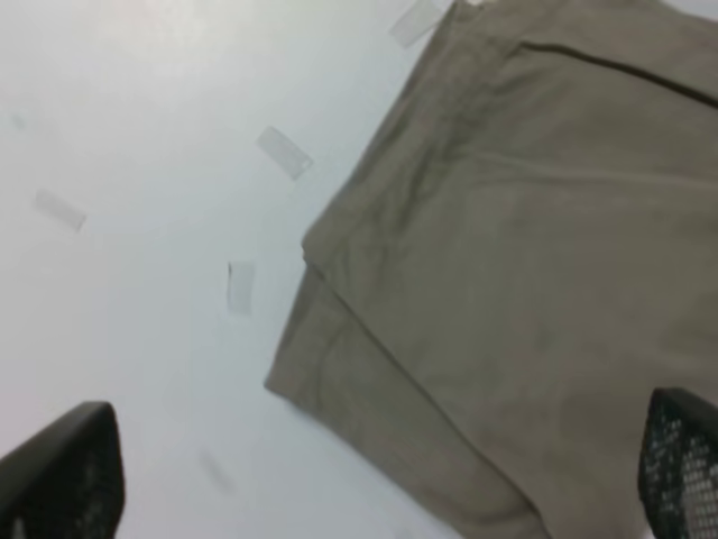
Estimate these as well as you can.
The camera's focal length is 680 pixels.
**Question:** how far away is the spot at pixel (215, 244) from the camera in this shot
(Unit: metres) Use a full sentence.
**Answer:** From the lens, the spot at pixel (215, 244) is about 0.385 metres away.

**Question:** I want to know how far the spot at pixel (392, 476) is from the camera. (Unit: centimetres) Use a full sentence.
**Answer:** The spot at pixel (392, 476) is at a depth of 34.6 centimetres.

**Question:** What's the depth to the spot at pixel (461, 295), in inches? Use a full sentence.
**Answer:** The camera is separated from the spot at pixel (461, 295) by 13.1 inches.

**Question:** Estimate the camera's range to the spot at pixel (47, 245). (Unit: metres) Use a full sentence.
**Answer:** The depth of the spot at pixel (47, 245) is 0.383 metres.

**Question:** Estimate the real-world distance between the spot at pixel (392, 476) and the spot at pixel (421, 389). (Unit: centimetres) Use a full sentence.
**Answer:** Going straight from the spot at pixel (392, 476) to the spot at pixel (421, 389) covers 4.8 centimetres.

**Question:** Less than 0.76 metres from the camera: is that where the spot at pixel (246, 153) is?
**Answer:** Yes

